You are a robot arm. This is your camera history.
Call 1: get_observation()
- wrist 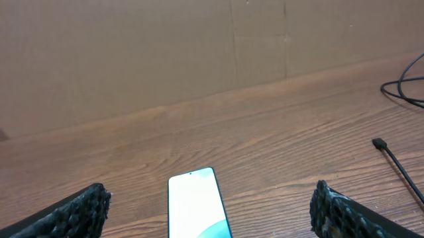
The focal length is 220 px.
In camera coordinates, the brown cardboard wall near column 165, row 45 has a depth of 55.3 cm.
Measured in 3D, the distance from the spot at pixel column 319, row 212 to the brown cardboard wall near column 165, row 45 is 54.1 cm.
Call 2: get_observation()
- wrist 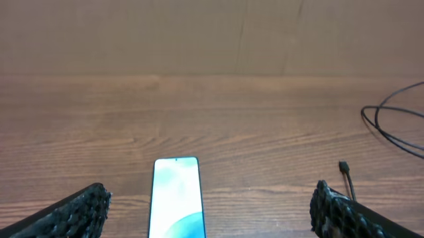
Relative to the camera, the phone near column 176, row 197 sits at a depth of 31.8 cm.
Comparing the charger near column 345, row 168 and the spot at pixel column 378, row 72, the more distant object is the spot at pixel column 378, row 72.
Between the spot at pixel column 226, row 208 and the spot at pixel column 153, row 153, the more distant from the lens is the spot at pixel column 153, row 153.
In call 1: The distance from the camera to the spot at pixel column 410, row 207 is 24.7 cm.
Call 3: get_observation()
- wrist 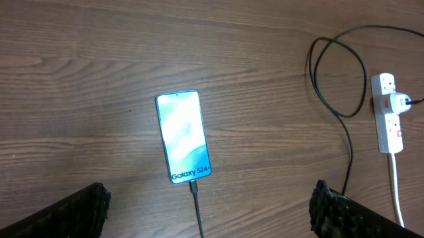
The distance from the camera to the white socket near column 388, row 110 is 52.1 cm.
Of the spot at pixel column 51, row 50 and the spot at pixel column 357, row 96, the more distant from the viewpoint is the spot at pixel column 357, row 96.
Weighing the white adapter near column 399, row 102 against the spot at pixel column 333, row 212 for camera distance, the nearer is the spot at pixel column 333, row 212.
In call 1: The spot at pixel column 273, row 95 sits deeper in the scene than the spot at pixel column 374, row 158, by 24.0 cm.
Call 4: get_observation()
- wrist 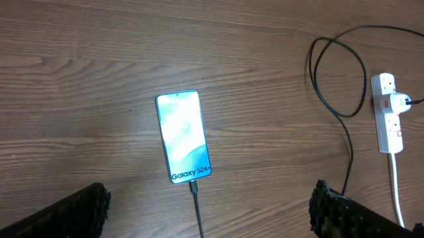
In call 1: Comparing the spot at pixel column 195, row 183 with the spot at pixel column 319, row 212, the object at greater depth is the spot at pixel column 195, row 183.
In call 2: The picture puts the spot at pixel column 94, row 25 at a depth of 51.3 cm.
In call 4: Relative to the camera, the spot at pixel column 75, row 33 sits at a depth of 34.2 cm.
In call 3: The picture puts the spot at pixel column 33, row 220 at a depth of 6.2 cm.
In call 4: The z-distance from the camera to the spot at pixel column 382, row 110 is 53.4 cm.
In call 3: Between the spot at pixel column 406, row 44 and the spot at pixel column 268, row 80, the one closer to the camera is the spot at pixel column 268, row 80.
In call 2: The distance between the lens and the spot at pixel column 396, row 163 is 40.8 cm.
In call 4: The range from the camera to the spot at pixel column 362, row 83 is 55.9 cm.
